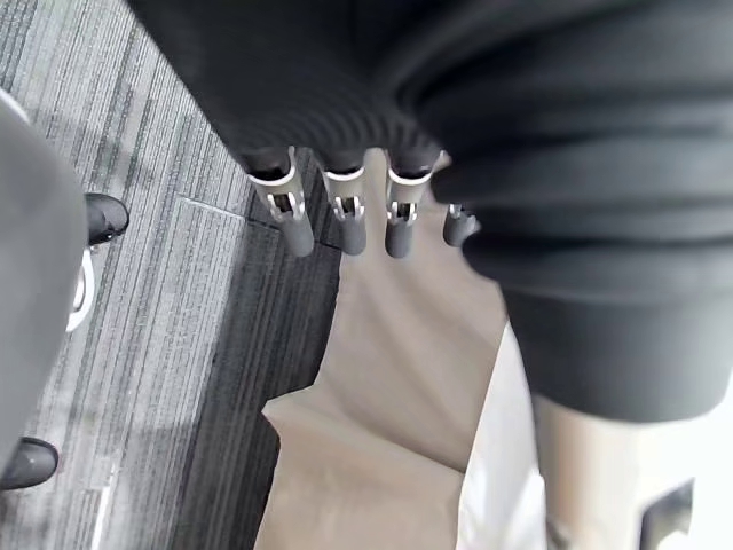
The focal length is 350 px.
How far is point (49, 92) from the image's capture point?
438mm

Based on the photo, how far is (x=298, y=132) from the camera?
0.08 m

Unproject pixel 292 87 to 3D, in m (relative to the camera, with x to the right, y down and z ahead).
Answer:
(-0.016, -0.039, 0.068)

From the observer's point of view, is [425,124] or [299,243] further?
[299,243]

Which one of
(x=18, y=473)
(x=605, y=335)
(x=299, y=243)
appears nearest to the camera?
(x=605, y=335)

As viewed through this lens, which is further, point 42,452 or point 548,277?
point 42,452

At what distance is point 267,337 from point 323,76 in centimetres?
58.7

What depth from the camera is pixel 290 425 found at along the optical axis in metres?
0.55

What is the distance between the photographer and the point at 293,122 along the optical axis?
3.08 inches

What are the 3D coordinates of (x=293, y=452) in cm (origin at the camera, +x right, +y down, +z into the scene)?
(-13.0, 26.2, 54.8)

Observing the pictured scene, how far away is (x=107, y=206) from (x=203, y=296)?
0.17m

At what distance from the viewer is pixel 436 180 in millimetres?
65

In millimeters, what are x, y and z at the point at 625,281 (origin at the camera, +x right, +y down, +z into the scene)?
(35, -1, 49)

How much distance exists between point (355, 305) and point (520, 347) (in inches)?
19.60

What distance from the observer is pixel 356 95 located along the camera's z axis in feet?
0.22

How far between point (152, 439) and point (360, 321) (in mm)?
371

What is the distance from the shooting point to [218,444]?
58.5 centimetres

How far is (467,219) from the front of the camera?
143mm

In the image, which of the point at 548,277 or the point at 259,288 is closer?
the point at 548,277

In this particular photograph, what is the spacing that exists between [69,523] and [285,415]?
0.34 metres

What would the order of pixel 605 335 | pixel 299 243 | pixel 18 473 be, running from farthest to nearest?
1. pixel 18 473
2. pixel 299 243
3. pixel 605 335

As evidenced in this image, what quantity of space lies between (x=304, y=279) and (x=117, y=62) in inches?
15.76

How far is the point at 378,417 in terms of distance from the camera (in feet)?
1.60
